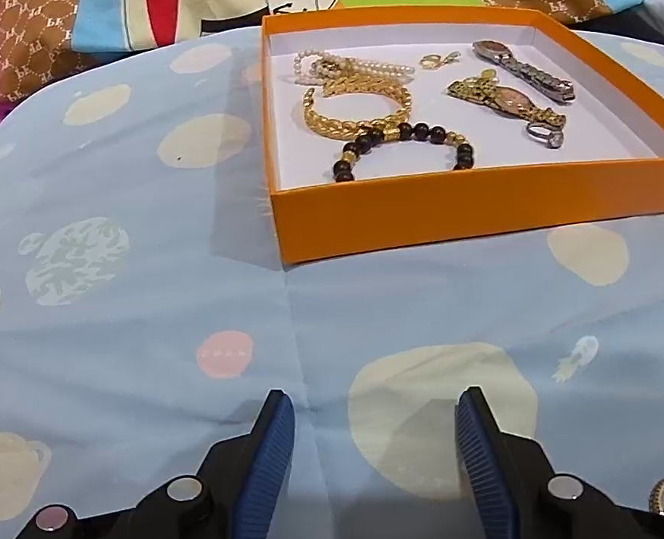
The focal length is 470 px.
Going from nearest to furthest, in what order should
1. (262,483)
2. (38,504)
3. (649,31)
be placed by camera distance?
1. (262,483)
2. (38,504)
3. (649,31)

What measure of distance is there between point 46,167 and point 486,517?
0.273 m

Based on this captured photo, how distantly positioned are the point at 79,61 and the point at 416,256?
0.402 metres

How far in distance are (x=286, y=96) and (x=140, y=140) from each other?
0.281ft

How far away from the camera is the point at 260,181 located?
202 millimetres

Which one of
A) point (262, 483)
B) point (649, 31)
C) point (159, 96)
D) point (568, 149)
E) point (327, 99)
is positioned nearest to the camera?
point (262, 483)

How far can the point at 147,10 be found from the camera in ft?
1.215

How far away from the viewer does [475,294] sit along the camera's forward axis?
15.3 centimetres

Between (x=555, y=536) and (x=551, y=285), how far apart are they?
106 millimetres

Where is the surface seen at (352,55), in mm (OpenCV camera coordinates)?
(11, -143, 291)

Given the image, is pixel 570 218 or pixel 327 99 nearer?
pixel 570 218

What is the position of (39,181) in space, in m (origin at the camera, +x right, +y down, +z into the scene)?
(-0.166, -0.050, 0.225)

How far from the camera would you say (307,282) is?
0.162m

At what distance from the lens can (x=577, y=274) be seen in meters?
0.155

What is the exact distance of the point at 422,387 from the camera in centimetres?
13.2

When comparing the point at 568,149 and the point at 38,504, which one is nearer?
the point at 38,504

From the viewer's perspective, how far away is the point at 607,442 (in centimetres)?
11.3

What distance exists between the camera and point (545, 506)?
0.068 meters

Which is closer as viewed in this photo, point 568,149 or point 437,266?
point 437,266

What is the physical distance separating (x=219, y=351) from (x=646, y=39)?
54.2 centimetres

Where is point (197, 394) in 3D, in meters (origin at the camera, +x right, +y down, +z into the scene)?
(-0.042, 0.038, 0.136)

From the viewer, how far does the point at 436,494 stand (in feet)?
0.364

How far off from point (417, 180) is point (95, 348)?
0.125 m
